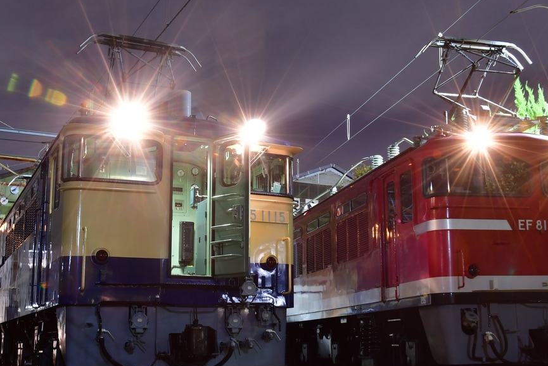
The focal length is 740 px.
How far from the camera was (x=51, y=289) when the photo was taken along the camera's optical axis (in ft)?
30.7

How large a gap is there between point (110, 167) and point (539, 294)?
18.7 ft

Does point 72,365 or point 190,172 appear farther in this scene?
point 190,172

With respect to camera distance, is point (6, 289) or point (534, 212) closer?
point (534, 212)

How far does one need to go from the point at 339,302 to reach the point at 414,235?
10.0 feet

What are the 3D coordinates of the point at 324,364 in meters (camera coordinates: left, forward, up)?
(-0.93, 13.75, -3.36)

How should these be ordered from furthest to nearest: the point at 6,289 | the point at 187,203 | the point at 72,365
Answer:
the point at 6,289 > the point at 187,203 > the point at 72,365

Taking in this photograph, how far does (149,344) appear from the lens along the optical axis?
349 inches

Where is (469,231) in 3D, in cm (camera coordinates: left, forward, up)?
(-250, 936, -62)

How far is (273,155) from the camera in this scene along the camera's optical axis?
34.4 feet

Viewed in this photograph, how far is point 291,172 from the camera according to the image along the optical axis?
1061cm

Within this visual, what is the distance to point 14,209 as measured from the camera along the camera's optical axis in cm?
1495

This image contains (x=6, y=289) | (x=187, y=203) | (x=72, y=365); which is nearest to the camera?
(x=72, y=365)

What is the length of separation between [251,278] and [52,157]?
3.11m

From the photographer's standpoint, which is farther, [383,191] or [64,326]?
[383,191]

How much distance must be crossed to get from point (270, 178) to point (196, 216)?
1.19m

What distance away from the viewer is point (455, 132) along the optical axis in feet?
34.8

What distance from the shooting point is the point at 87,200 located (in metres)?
9.01

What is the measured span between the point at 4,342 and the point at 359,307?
866 cm

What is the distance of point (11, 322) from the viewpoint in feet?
46.3

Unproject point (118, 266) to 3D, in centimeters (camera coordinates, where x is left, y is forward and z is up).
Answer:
(184, 897, -99)

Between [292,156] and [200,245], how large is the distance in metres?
1.86

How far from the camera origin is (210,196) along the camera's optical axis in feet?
31.3
